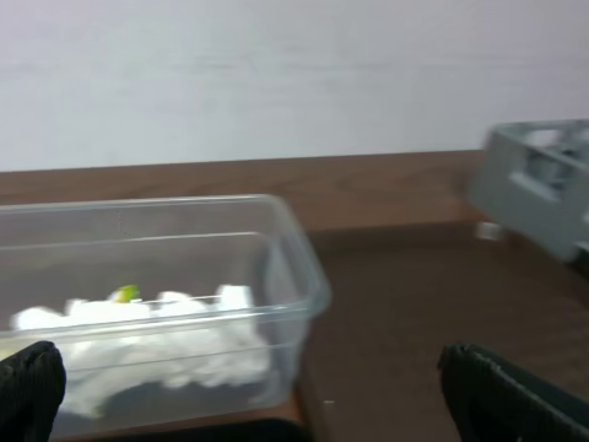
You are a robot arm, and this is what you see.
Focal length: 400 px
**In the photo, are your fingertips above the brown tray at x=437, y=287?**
No.

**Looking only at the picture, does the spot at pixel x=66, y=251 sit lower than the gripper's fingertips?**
No.

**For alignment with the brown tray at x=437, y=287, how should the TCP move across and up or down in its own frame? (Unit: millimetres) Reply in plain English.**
To line the gripper up with the brown tray at x=437, y=287 in its own frame, it should move 178 mm to the right and 151 mm down.

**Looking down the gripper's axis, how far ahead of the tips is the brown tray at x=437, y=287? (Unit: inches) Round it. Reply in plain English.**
To be level with the brown tray at x=437, y=287, the gripper must still advance 10 in.

